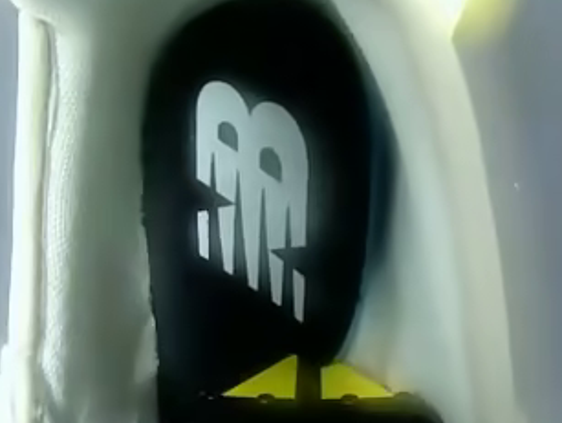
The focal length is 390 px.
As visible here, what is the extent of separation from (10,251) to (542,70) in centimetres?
24.2

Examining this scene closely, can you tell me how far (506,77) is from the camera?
0.112 metres

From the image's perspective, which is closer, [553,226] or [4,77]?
[553,226]

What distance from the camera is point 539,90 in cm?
10.9

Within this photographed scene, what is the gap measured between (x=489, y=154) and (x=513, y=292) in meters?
0.049

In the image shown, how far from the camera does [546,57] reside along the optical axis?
0.108m

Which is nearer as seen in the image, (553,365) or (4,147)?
(553,365)

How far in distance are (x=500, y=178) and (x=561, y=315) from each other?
59 mm

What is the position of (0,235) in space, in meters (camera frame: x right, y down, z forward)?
(-0.141, 0.012, 0.156)

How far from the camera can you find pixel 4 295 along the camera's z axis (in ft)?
0.522

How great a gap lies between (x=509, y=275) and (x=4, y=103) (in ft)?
0.767

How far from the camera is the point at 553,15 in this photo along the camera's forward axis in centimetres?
10.5

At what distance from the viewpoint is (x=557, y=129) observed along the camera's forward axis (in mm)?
109

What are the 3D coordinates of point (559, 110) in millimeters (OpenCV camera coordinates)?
(98, -36, 108)

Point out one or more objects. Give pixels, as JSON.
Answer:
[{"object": "black insole", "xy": [251, 189]}]

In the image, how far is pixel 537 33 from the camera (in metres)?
0.107

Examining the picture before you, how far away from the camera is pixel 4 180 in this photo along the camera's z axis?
0.154 meters
